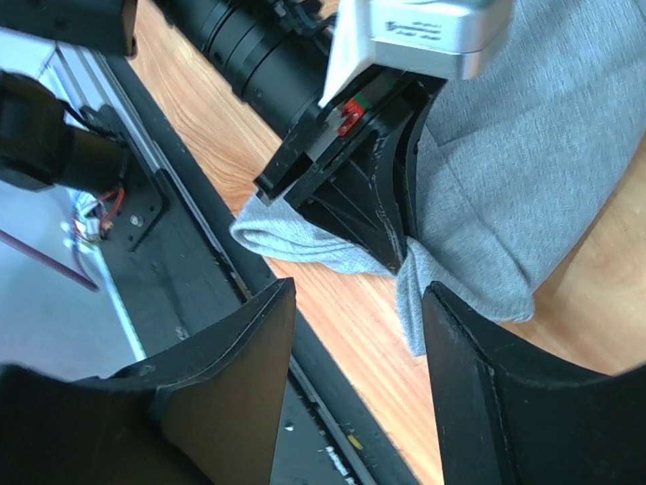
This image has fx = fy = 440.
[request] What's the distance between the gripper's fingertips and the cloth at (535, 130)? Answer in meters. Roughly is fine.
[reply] 0.17 m
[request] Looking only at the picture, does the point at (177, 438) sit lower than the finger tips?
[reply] yes
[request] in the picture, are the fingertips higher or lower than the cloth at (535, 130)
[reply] lower
